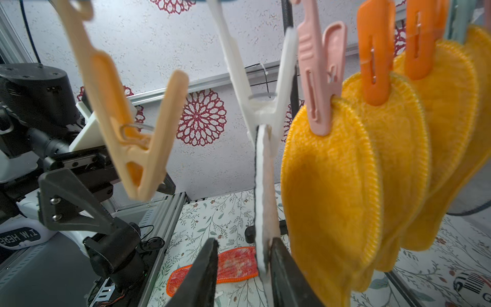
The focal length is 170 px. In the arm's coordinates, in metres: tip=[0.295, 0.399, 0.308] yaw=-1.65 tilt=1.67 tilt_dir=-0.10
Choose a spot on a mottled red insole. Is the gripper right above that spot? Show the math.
Mottled red insole: pixel (237, 265)
Spot straight below the gripper: below the image
Gap right in the image ≈ -0.067 m
Gap up in the image ≈ 0.203 m
Image right, in the arm's axes = (cos(yaw), sin(yaw)) = (cos(-1.65), sin(-1.65)) = (-0.079, -0.997)
Image up, in the arm's axes = (-sin(yaw), cos(yaw)) = (0.997, -0.079)
Move = gap right × image right + gap up × image up = -0.067 × (-0.079, -0.997) + 0.203 × (0.997, -0.079) = (0.208, 0.051) m
Goal = tip + move = (0.295, 0.399) + (0.208, 0.051) = (0.503, 0.450) m
Length of the move = √(0.208² + 0.051²) = 0.214 m
Lined up (within 0.02 m)? 0.214 ≥ 0.02, so no
